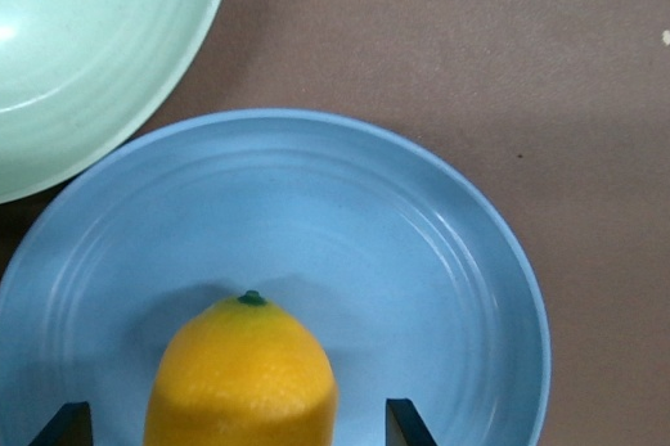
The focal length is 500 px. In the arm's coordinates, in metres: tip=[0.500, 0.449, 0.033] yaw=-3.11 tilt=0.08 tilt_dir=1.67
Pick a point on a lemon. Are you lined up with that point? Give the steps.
Lemon: at (241, 411)
Where the gripper would land: (239, 409)
Gap right in the picture ≈ 0.003 m
Gap up in the picture ≈ 0.016 m
Picture right, in the arm's axes = (cos(yaw), sin(yaw)) = (cos(-3.11), sin(-3.11)) = (-1.000, -0.032)
Picture up, in the arm's axes = (-sin(yaw), cos(yaw)) = (0.032, -1.000)
Move = gap right * picture right + gap up * picture up = 0.003 * (-1.000, -0.032) + 0.016 * (0.032, -1.000) = (-0.002, -0.016) m
New position = tip + move = (0.500, 0.449) + (-0.002, -0.016) = (0.498, 0.433) m
Length of the move = sqrt((-0.002)^2 + (-0.016)^2) = 0.016 m
Lined up (within 0.02 m)? 0.016 < 0.02, so yes
